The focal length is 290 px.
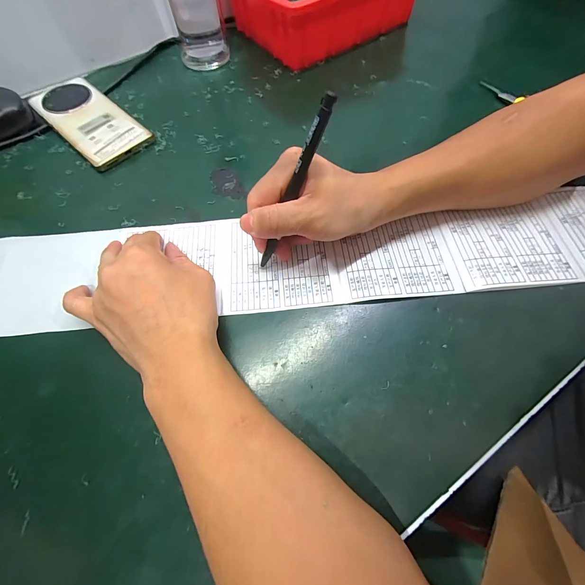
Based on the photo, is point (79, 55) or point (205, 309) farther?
point (79, 55)

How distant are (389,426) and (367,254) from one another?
0.141 meters

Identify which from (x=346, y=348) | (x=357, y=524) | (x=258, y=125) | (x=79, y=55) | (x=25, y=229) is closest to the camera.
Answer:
(x=357, y=524)

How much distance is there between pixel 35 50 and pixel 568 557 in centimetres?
80.2

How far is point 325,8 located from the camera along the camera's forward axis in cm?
35.0

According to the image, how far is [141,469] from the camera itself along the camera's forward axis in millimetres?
193

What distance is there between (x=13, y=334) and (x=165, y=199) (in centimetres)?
17.5

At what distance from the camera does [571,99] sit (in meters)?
0.222

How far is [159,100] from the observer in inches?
14.77

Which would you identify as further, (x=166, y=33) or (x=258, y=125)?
(x=166, y=33)

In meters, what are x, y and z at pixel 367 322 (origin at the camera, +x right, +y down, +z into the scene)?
(0.060, 0.024, 0.233)

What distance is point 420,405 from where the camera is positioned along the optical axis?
0.668ft

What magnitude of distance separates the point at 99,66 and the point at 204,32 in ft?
0.512

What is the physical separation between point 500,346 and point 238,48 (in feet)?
1.655

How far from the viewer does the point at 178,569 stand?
16.8cm

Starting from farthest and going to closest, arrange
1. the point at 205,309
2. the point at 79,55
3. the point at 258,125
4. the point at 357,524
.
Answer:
the point at 79,55 → the point at 258,125 → the point at 205,309 → the point at 357,524

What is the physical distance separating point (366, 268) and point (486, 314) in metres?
0.101

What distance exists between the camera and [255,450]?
0.501ft

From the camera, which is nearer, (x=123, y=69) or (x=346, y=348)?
(x=346, y=348)

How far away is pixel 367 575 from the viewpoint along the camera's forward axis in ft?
0.406

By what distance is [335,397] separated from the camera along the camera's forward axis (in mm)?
209

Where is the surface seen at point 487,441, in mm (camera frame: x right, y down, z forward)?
(130, 99, 192)

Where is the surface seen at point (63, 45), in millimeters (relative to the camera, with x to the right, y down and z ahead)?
(-304, -327, 384)
